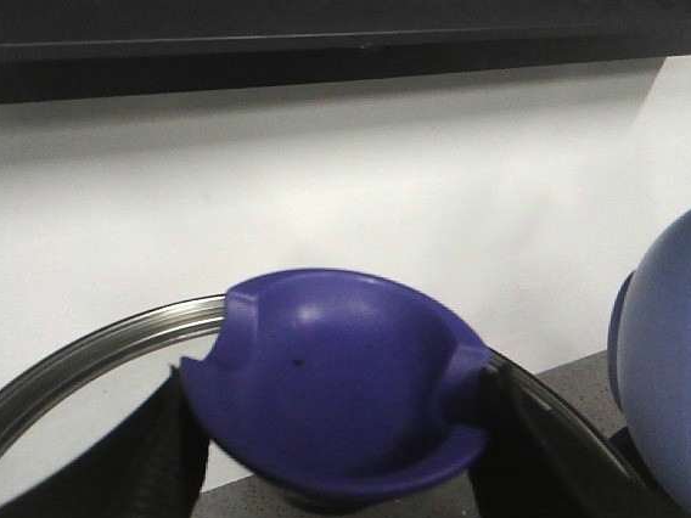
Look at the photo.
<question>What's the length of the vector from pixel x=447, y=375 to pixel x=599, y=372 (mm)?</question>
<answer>524mm</answer>
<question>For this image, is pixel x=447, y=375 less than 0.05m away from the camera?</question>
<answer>No.</answer>
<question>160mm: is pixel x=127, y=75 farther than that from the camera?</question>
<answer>Yes.</answer>
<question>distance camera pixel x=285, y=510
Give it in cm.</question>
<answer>43.7cm, roughly.</answer>
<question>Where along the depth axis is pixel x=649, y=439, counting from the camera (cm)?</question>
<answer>The camera is 23.0cm from pixel x=649, y=439.</answer>
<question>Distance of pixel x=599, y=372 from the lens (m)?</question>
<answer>Estimated at 0.579m.</answer>
